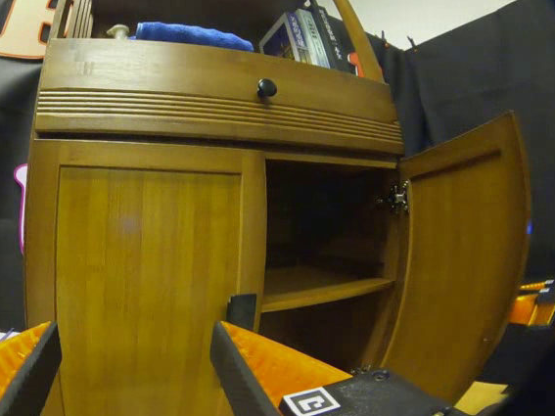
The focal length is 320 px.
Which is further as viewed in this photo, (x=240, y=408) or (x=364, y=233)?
(x=364, y=233)

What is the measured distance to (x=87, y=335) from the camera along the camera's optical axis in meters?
0.262

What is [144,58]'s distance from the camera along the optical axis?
12.10 inches

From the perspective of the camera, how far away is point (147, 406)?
0.295 m

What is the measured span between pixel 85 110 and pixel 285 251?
60.7 cm

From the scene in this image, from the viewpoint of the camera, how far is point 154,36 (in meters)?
0.334

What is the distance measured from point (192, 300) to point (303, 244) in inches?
18.92

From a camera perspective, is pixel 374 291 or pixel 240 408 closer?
pixel 240 408

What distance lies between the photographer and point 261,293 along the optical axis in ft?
1.184

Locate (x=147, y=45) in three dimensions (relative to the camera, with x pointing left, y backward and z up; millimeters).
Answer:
(140, -313, 229)

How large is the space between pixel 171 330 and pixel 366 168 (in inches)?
14.99

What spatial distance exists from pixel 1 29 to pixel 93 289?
756 mm

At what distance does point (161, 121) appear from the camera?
1.003ft

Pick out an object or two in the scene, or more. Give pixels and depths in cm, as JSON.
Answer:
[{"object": "small dark knob", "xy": [266, 88], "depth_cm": 35.4}, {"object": "shoe cabinet", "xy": [198, 218], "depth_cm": 32.4}, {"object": "blue cloth", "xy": [193, 34], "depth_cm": 36.0}, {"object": "inner shelf", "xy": [320, 285], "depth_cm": 47.9}]

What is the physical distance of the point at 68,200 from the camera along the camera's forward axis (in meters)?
0.256

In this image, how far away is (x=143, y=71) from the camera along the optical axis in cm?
30.4

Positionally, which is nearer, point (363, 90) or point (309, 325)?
point (363, 90)

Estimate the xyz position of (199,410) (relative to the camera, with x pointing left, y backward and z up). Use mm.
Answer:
(62, -327, -302)
